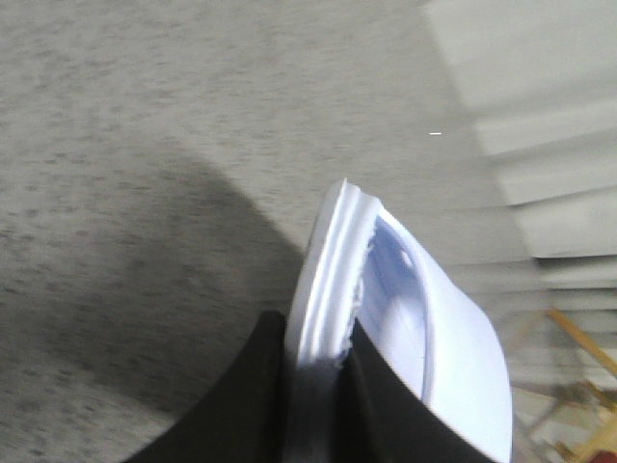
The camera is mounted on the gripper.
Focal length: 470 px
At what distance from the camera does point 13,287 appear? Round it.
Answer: Around 15 centimeters.
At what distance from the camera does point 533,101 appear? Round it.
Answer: Around 57 centimeters.
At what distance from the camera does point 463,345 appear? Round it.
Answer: Around 15 centimeters.
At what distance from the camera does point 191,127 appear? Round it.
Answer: Around 21 centimeters.
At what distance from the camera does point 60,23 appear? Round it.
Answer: Around 17 centimeters.
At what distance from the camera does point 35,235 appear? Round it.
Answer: Around 15 centimeters.
